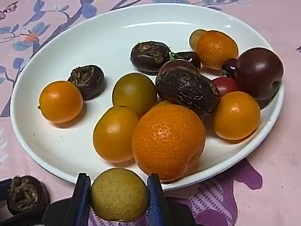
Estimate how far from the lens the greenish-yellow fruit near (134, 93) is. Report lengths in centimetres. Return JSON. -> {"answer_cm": 20.8}
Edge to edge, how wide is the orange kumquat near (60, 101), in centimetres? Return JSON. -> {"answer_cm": 4.1}
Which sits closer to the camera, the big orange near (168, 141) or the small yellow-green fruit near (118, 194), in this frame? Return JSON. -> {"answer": "small yellow-green fruit"}
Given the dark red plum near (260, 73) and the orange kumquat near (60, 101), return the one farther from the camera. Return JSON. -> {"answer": "orange kumquat"}
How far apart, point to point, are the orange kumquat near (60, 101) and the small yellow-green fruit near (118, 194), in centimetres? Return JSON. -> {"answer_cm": 13.4}
